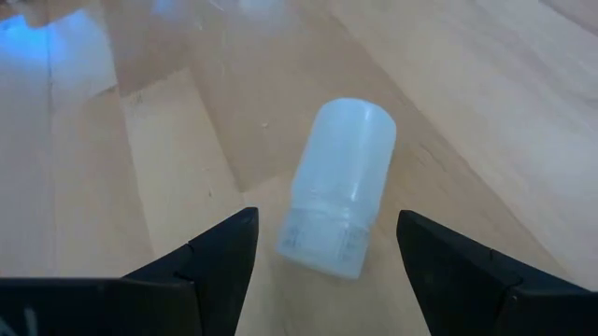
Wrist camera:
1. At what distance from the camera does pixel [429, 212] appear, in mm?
123mm
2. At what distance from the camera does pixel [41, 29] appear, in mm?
248mm
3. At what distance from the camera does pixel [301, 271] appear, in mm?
121mm
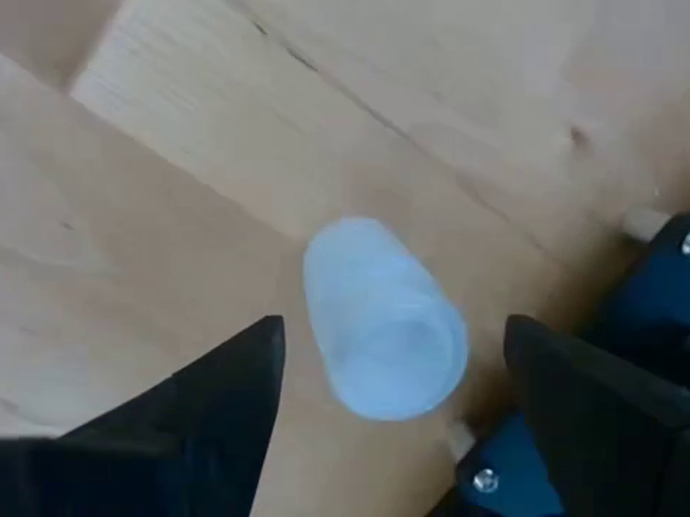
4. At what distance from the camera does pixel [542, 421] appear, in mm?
93mm
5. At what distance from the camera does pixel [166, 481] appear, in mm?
54mm
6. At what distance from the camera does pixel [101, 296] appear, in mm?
148mm
